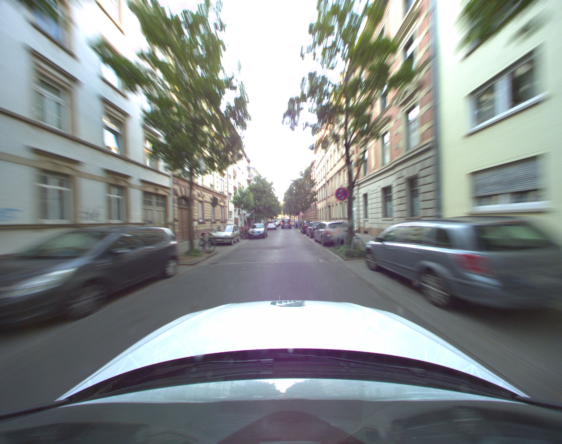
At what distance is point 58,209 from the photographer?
8.11 meters

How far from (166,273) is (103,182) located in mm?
6686

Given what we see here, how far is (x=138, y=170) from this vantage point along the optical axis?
469 inches

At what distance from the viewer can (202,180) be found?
21.3m

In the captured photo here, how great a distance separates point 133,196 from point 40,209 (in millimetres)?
4512

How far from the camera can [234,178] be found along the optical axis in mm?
36321

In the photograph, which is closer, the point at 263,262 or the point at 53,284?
the point at 53,284

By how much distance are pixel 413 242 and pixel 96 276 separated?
6.10m

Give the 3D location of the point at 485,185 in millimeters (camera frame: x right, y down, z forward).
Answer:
(6814, -1176, 7154)

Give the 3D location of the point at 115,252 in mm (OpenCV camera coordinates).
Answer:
(-3562, 664, 4409)

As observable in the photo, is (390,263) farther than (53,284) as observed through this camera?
Yes

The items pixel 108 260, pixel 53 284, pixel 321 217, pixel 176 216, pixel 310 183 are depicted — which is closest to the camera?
pixel 53 284

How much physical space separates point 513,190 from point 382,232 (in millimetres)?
4448

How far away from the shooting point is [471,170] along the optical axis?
753 centimetres

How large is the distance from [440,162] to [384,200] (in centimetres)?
570

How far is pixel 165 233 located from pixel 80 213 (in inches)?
200

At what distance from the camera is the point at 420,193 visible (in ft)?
33.2

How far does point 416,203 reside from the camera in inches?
442

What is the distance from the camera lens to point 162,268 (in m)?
5.93

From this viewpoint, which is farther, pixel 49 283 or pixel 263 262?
pixel 263 262

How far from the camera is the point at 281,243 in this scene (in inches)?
577

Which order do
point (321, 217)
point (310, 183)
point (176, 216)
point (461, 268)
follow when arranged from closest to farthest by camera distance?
point (461, 268) < point (176, 216) < point (310, 183) < point (321, 217)

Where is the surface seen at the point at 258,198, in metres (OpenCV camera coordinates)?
(-4.61, -3.83, 36.30)
